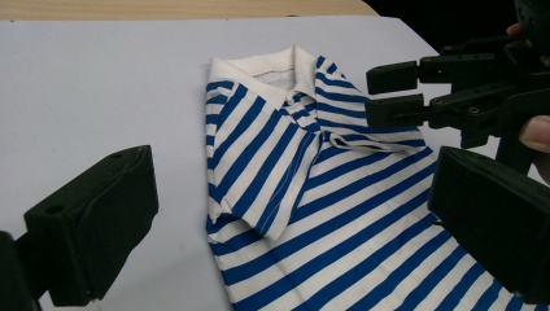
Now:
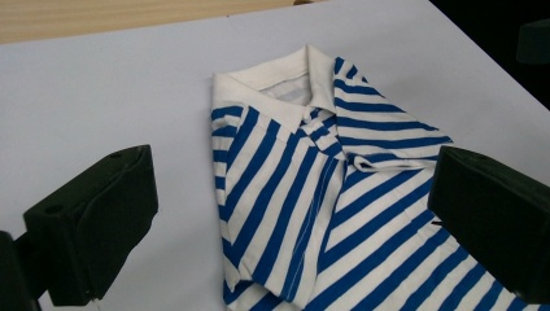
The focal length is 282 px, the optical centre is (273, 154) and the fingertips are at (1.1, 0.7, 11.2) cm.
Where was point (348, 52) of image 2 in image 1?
[330, 56]
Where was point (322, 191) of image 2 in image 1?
[300, 157]
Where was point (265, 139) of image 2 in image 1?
[251, 109]
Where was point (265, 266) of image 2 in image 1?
[244, 203]
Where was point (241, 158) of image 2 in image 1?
[230, 122]
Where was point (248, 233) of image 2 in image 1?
[231, 178]
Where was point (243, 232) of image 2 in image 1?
[227, 177]
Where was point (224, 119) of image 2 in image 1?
[217, 90]
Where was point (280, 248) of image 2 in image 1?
[259, 193]
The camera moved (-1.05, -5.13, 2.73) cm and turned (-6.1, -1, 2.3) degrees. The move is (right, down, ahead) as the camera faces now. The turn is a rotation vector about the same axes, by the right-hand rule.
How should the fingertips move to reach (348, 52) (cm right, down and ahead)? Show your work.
In image 1: (330, 56)
Lens distortion: small
Without the rotation = (330, 56) rotated by (6.1, 1, -2.3) degrees = (333, 18)
Parallax in y = 18 - 52 = -34 px
Pixels from centre = 18 - 154 = -136 px
Depth = (focal length * move down - pixels from centre * move ahead) / parallax = (282 * (-5.13) - (-136) * 2.73) / (-34) = (-1446.66 - (-371.28)) / (-34) = -1075.38 / (-34) = 31.6 cm
Right of the camera = (x - centre x) * depth / focal length = (348 - 273) * 31.6 / 282 = 8.4 cm
Down from the camera = (y - centre y) * depth / focal length = (52 - 154) * 31.6 / 282 = -11.4 cm
Offset = (right, down, depth) - fingertips = (8.4, -11.4, 31.6) - (1.1, 0.7, 11.2) = (7.3, -12.1, 20.4) cm
Is that point where the fingertips would close? no
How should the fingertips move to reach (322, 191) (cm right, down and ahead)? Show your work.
In image 1: (300, 157)
Lens distortion: small
Without the rotation = (300, 157) rotated by (6.1, 1, -2.3) degrees = (305, 126)
Parallax in y = 126 - 191 = -65 px
Pixels from centre = 126 - 154 = -28 px
Depth = (focal length * move down - pixels from centre * move ahead) / parallax = (282 * (-5.13) - (-28) * 2.73) / (-65) = (-1446.66 - (-76.44)) / (-65) = -1370.22 / (-65) = 21.1 cm
Right of the camera = (x - centre x) * depth / focal length = (322 - 273) * 21.1 / 282 = 3.7 cm
Down from the camera = (y - centre y) * depth / focal length = (191 - 154) * 21.1 / 282 = 2.8 cm
Offset = (right, down, depth) - fingertips = (3.7, 2.8, 21.1) - (1.1, 0.7, 11.2) = (2.6, 2.1, 9.9) cm
Is that point where the fingertips would close? no
